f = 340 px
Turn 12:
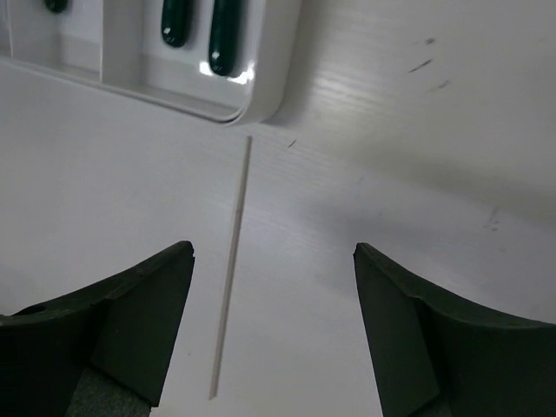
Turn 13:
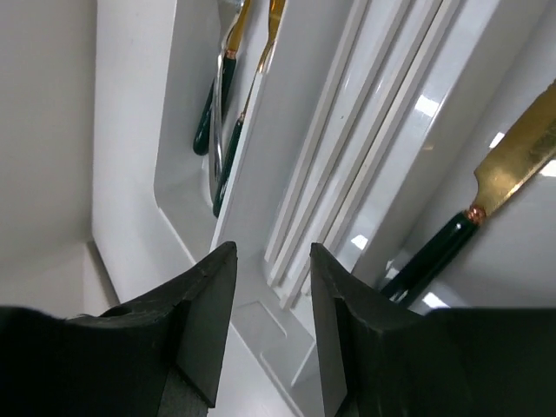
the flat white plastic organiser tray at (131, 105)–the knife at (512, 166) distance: 41.3 centimeters
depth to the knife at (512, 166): 11.1 centimeters
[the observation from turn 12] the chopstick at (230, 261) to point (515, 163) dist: 18.3 centimeters
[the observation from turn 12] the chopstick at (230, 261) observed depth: 24.7 centimeters
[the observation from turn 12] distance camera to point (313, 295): 22.8 centimeters
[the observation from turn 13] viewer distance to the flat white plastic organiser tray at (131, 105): 41.1 centimeters
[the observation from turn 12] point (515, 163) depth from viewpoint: 16.2 centimeters
